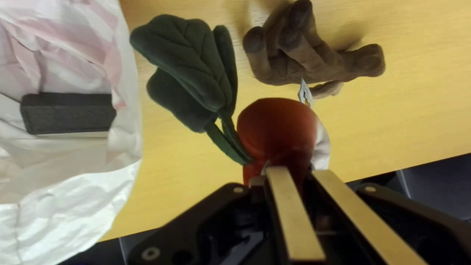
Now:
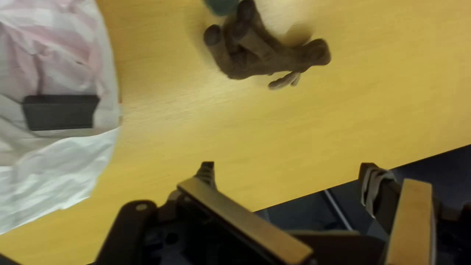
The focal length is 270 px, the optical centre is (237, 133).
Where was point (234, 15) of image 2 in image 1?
[280, 11]
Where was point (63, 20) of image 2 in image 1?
[73, 12]
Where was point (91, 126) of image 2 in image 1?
[102, 129]
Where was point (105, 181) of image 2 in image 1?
hidden
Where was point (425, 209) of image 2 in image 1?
on the gripper
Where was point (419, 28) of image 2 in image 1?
out of view
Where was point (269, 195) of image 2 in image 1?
hidden
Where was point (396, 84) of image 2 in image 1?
[438, 90]
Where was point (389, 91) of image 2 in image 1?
[428, 97]
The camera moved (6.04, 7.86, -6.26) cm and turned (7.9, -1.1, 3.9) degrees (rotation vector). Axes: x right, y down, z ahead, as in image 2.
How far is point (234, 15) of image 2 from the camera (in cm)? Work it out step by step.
Same point in image 1: (280, 11)
Lens distortion: small
With the camera's turn undone = (280, 11) rotated by (-7.9, 1.1, -3.9) degrees = (276, 51)
Parallax in x = 276 - 234 = 42 px
Pixels from centre = 276 - 237 = 39 px
Depth = (focal length * move right - pixels from centre * move ahead) / parallax = (270 * 6.04 - 39 * (-6.26)) / 42 = (1630.8 - (-244.14)) / 42 = 1874.94 / 42 = 44.6 cm
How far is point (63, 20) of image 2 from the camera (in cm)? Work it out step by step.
Same point in image 1: (73, 12)
Lens distortion: small
With the camera's turn undone = (73, 12) rotated by (-7.9, 1.1, -3.9) degrees = (81, 66)
Parallax in y = 66 - 20 = 46 px
Pixels from centre = 66 - 133 = -67 px
Depth = (focal length * move down - pixels from centre * move ahead) / parallax = (270 * 7.86 - (-67) * (-6.26)) / 46 = (2122.2 - 419.42) / 46 = 1702.78 / 46 = 37.0 cm
